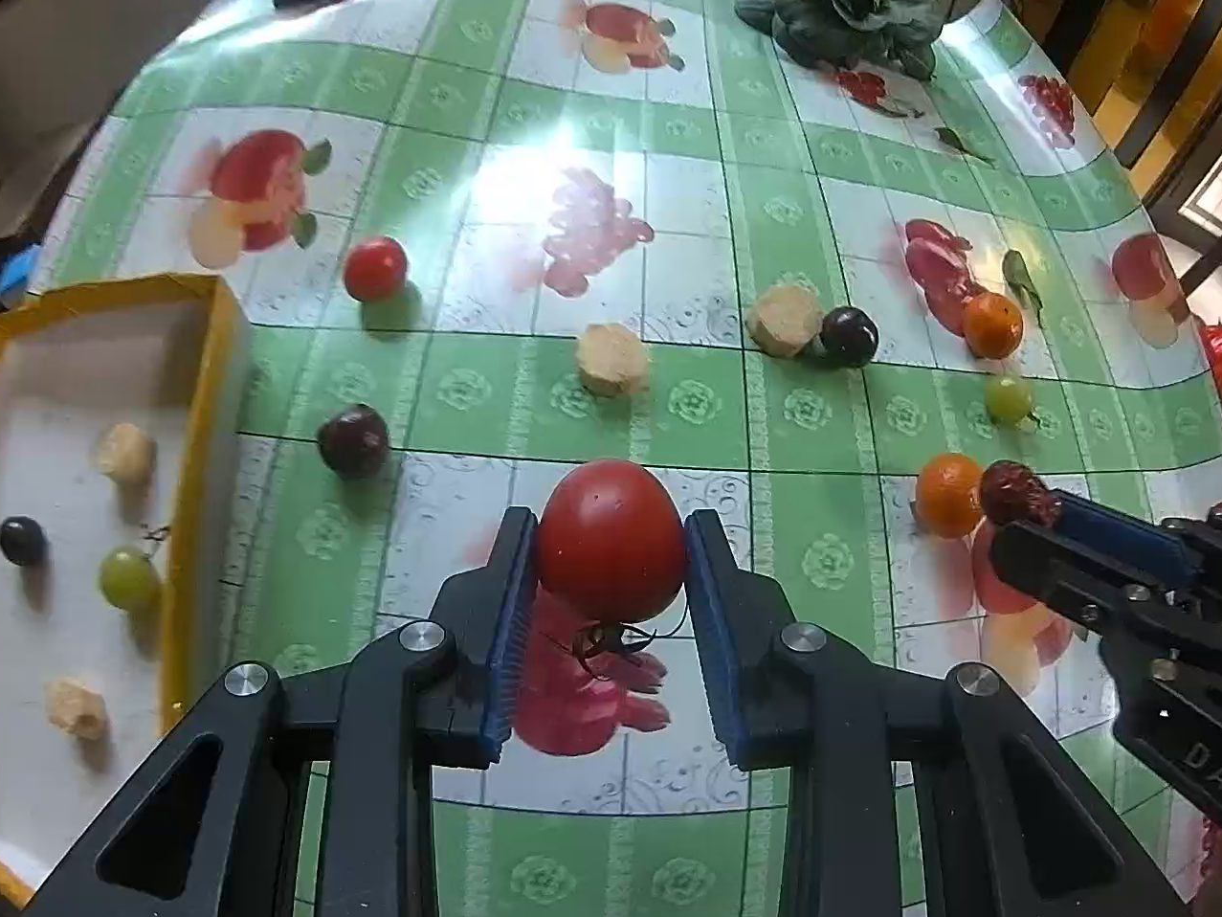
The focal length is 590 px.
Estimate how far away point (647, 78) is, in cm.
37.0
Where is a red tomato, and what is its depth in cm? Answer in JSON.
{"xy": [612, 538], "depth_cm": 10.7}
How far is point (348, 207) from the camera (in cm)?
28.8
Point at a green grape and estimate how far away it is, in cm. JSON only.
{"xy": [128, 576], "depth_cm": 16.8}
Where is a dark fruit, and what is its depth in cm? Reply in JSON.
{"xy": [352, 442], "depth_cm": 21.1}
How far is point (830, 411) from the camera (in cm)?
25.3
